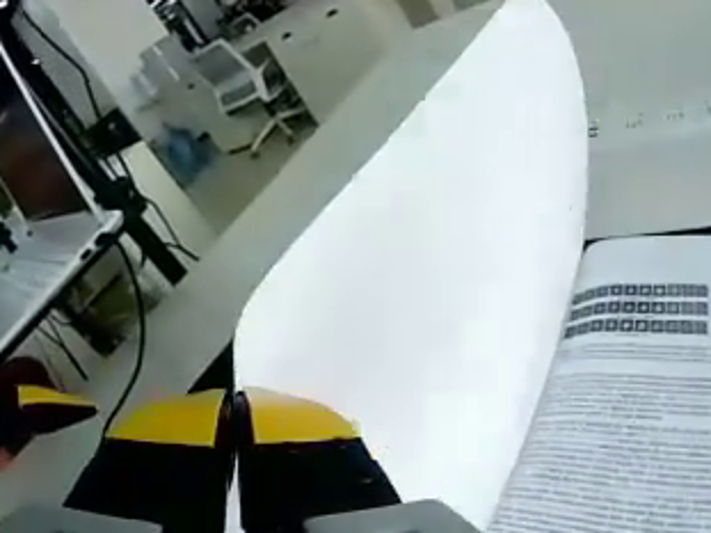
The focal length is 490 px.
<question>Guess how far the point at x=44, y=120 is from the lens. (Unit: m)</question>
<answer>0.41</answer>
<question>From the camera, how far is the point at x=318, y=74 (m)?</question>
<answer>2.71</answer>
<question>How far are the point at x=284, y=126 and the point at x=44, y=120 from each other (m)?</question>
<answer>3.00</answer>
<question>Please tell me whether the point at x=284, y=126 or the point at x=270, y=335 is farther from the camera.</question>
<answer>point at x=284, y=126</answer>
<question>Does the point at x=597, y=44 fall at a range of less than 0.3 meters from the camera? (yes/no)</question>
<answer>No.</answer>
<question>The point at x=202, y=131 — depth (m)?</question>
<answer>3.67</answer>
